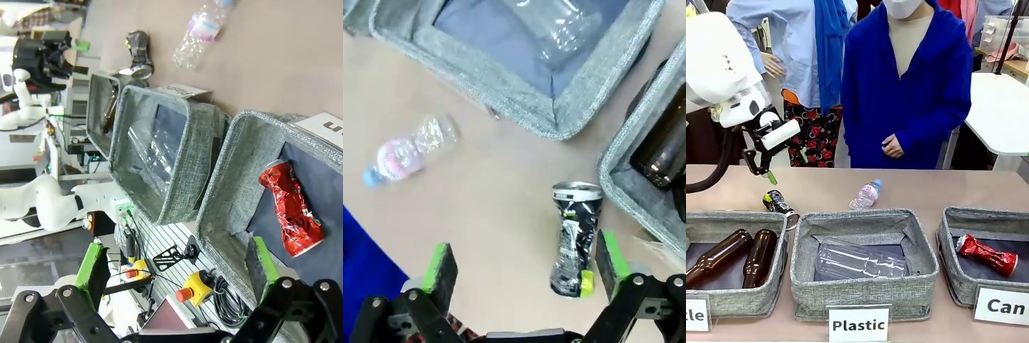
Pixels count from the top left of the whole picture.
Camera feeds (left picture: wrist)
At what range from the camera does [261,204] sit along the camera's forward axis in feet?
1.257

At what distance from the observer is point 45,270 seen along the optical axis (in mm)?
3341

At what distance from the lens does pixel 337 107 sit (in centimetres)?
27.7

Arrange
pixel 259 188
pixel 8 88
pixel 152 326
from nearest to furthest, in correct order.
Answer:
pixel 259 188, pixel 8 88, pixel 152 326

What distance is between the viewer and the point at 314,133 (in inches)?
9.52

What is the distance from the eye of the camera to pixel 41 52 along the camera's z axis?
0.476m

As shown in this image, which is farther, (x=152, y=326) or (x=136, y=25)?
(x=152, y=326)

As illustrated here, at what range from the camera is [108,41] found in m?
0.891

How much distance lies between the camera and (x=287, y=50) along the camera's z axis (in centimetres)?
32.5

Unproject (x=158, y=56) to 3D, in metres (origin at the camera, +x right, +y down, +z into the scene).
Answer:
(-0.033, -0.291, 0.613)

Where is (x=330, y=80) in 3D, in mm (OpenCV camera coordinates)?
(205, -119, 279)

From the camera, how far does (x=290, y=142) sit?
33.2 centimetres

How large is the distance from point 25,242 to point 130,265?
317.5cm

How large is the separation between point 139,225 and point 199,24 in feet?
2.700

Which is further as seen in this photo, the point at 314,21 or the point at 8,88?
the point at 8,88

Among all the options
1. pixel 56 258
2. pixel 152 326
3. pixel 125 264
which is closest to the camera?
pixel 152 326

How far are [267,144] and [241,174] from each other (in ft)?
0.207

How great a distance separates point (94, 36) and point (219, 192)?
13.737ft

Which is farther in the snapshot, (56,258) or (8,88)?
(56,258)

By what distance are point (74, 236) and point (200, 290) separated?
3864mm

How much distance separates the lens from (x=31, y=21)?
3.819 metres

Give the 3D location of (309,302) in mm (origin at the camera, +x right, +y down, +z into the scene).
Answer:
(56, 53, 86)

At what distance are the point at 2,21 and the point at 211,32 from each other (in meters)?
5.315
